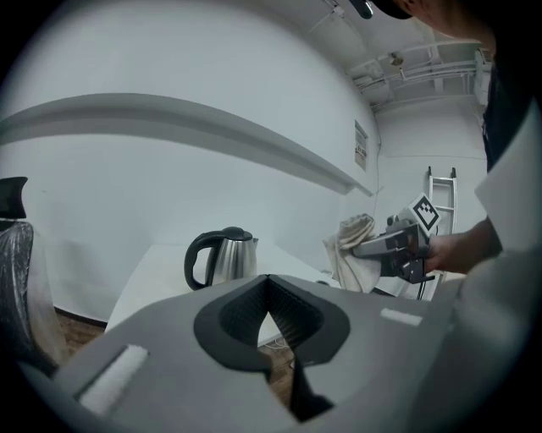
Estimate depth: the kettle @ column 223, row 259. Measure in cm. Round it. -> 29 centimetres, roughly.
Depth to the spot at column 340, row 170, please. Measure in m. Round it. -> It's roughly 0.95 metres from the lens.
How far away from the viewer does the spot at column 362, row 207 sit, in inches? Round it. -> The camera is 56 inches from the spot at column 362, row 207.
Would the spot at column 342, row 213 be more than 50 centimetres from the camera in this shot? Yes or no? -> yes
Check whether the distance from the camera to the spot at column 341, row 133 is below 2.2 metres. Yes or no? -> yes
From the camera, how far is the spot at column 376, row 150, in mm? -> I'd estimate 1400 millimetres.
